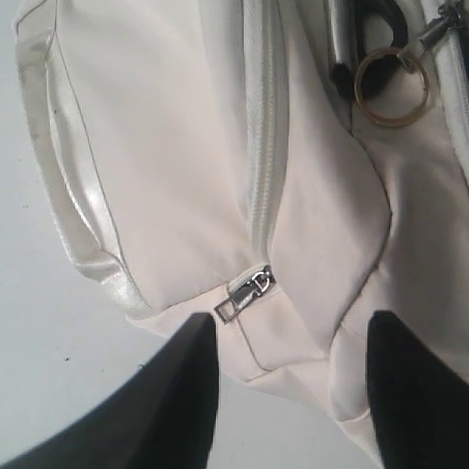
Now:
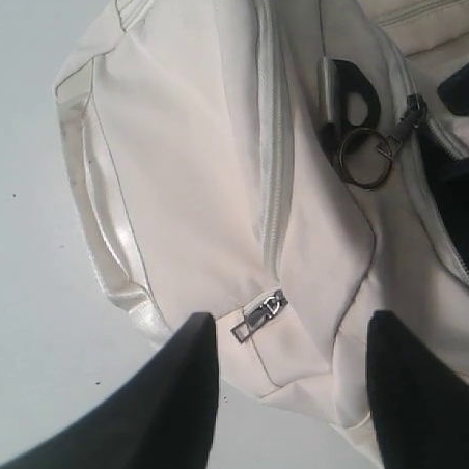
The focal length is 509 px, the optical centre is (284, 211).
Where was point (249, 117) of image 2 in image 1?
[235, 65]
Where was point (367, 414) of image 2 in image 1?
[366, 411]
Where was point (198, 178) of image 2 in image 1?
[178, 135]
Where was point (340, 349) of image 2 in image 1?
[341, 344]
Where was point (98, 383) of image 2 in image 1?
[67, 359]
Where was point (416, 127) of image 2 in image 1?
moved
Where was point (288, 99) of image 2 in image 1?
[285, 42]
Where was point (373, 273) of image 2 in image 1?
[384, 263]
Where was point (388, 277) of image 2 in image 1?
[401, 267]
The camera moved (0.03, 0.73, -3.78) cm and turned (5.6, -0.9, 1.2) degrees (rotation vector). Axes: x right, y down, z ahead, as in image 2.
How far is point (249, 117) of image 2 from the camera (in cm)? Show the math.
Match in image 1: (235, 65)
Lens distortion: small
With the camera's turn undone = (235, 65) rotated by (-5.6, 0.9, -1.2) degrees = (242, 119)
Parallax in x = 242 - 249 = -7 px, too small to triangulate
Depth ~ 21.1 cm
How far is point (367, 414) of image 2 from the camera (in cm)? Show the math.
Match in image 1: (366, 411)
Lens distortion: small
With the camera's turn undone = (366, 411) rotated by (-5.6, 0.9, -1.2) degrees = (383, 470)
Parallax in y = 470 - 414 = 56 px
Pixels from centre = 470 - 211 = 259 px
Depth = (focal length * move down - pixels from centre * move ahead) / parallax = (509 * 0.73 - 259 * (-3.78)) / 56 = (371.57 - (-979.02)) / 56 = 1350.59 / 56 = 24.1 cm
